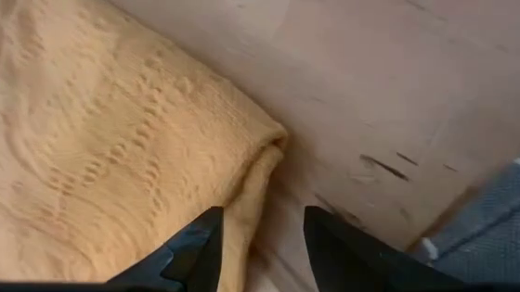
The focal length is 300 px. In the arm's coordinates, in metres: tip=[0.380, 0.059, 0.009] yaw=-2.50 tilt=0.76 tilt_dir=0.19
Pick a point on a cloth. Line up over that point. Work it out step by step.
Cloth: at (130, 143)
Going straight down, the gripper lands at: (286, 211)
Offset right in the image: about -0.078 m
Offset up in the image: about 0.027 m
Image right, in the arm's axes = (cos(yaw), sin(yaw)) = (cos(-2.50), sin(-2.50)) = (-0.801, -0.598)
Image up, in the arm's axes = (-sin(yaw), cos(yaw)) = (0.598, -0.801)
Move = offset right * image right + offset up * image up = -0.078 * (-0.801, -0.598) + 0.027 * (0.598, -0.801) = (0.079, 0.025) m
Target = tip + move = (0.380, 0.059) + (0.079, 0.025) = (0.459, 0.084) m
Distance to move = sqrt(0.079^2 + 0.025^2) = 0.083 m
Already lined up (within 0.02 m)? 0.083 >= 0.02, so no
